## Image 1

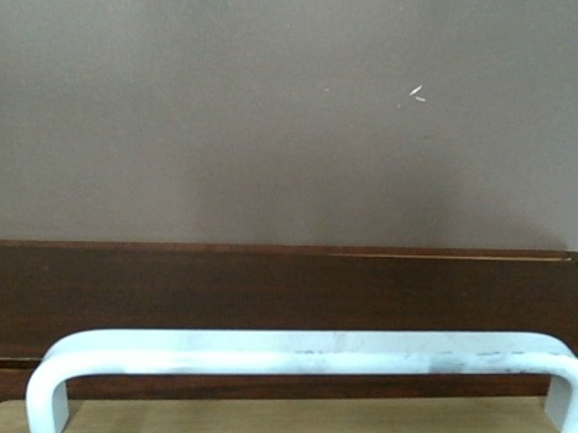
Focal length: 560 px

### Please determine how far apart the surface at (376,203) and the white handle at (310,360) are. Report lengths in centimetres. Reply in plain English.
That's roughly 17.1 centimeters.

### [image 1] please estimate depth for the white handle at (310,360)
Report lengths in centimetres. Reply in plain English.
Depth: 15.4 centimeters.

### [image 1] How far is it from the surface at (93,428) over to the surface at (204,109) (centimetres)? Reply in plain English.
That's roughly 17.2 centimeters.

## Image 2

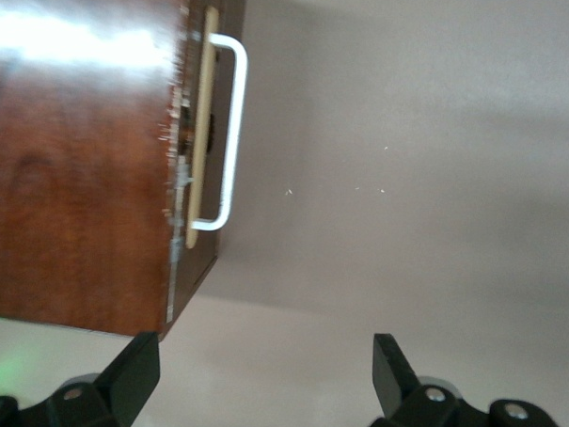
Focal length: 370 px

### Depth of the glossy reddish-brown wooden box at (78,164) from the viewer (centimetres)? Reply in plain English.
Maybe 27.0 centimeters.

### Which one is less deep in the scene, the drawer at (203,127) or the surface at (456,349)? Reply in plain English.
The drawer at (203,127), it seems.

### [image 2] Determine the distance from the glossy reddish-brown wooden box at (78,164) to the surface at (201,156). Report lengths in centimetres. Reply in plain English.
Around 9.4 centimeters.

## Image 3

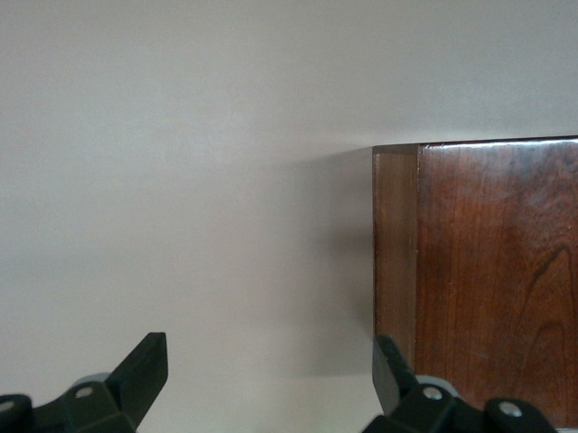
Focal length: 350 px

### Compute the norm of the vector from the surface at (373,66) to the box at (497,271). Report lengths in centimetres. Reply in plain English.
Roughly 35.4 centimeters.

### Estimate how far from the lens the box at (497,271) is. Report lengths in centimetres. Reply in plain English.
I'd say 37.8 centimeters.

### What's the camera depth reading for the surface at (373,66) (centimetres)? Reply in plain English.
About 54.4 centimeters.

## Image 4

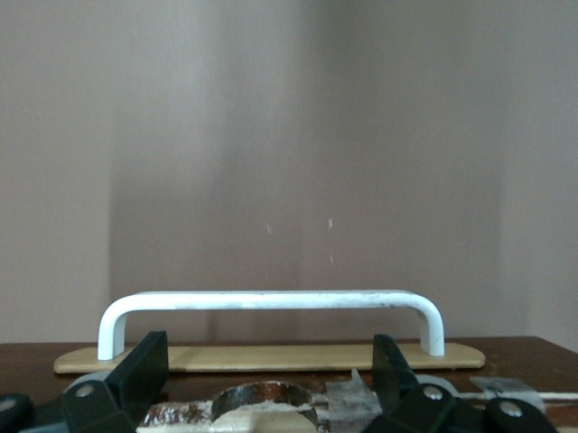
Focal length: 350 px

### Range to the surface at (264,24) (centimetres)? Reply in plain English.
Close to 31.4 centimeters.

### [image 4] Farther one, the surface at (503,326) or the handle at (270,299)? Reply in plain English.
The surface at (503,326), it's more distant.

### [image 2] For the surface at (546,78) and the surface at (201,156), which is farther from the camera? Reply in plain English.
Farther: the surface at (546,78)

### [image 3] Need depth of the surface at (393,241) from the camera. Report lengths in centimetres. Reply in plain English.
46.7 centimeters, roughly.

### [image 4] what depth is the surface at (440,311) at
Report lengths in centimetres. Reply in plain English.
32.2 centimeters, roughly.

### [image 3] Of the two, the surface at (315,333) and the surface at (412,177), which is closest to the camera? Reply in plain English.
The surface at (412,177) is closer.

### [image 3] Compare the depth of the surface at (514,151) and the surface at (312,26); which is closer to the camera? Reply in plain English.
The surface at (514,151) is nearer the lens.

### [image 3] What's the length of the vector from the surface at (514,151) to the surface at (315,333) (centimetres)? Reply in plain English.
approx 42.8 centimeters

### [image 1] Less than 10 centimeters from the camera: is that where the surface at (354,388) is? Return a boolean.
false

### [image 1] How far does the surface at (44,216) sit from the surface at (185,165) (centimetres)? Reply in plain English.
It comes to 8.2 centimeters.

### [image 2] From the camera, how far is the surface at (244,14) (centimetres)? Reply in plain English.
I'd say 44.1 centimeters.

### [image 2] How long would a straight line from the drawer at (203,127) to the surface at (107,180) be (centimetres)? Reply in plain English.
Roughly 8.6 centimeters.

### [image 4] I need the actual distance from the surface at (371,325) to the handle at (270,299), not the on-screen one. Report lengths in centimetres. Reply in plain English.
Just about 16.0 centimeters.

